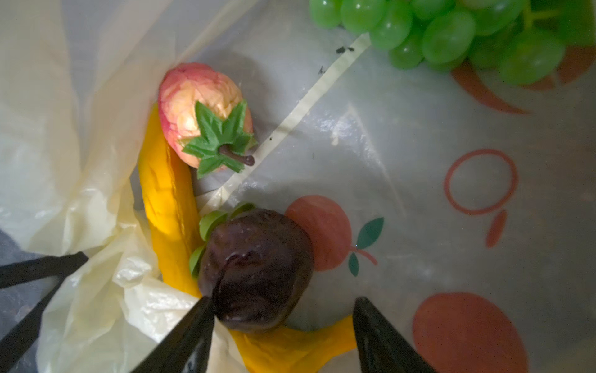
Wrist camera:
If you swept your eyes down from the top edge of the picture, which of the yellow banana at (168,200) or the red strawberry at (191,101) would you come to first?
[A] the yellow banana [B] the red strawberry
B
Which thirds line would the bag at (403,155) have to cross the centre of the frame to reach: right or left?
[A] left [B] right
A
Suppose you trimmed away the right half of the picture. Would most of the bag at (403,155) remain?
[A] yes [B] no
B
